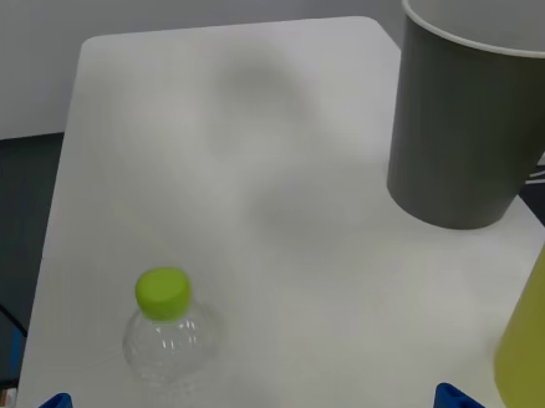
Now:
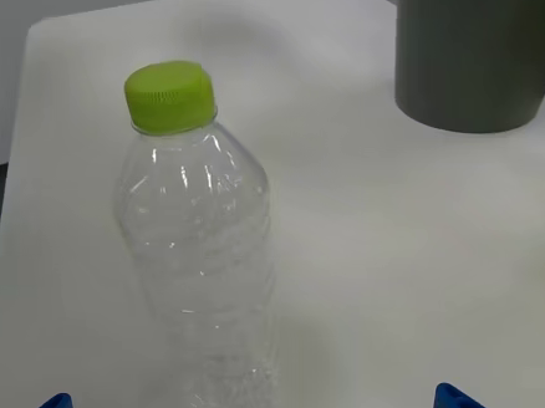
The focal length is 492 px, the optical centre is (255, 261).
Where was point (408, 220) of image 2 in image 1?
[366, 308]
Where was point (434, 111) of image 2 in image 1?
[414, 204]
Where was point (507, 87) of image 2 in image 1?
[474, 199]
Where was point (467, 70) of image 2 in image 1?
[441, 181]
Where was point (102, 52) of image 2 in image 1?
[143, 87]
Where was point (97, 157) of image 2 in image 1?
[125, 204]
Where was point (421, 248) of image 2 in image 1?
[369, 335]
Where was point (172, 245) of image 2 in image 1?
[156, 375]
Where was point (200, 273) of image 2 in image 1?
[174, 389]
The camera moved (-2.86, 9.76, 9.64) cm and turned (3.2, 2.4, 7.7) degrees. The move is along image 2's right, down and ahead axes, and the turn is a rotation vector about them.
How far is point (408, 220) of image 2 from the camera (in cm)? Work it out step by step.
Match in image 1: (366, 308)
Lens distortion: small
Corrected for the turn = (366, 308) rotated by (-3.2, -2.4, -7.7) degrees = (352, 321)
Disparity in y = 321 - 220 = 101 px
Pixels from centre = 321 - 261 = 60 px
Depth = (focal length * move down - pixels from centre * move ahead) / disparity = (492 * 9.76 - 60 * 9.64) / 101 = (4801.92 - 578.4) / 101 = 4223.52 / 101 = 41.8 cm
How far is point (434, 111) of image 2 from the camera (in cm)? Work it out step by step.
Match in image 1: (414, 204)
Lens distortion: small
Corrected for the turn = (414, 204) rotated by (-3.2, -2.4, -7.7) degrees = (384, 213)
Disparity in y = 213 - 111 = 102 px
Pixels from centre = 213 - 261 = -48 px
Depth = (focal length * move down - pixels from centre * move ahead) / disparity = (492 * 9.76 - (-48) * 9.64) / 102 = (4801.92 - (-462.72)) / 102 = 5264.64 / 102 = 51.6 cm
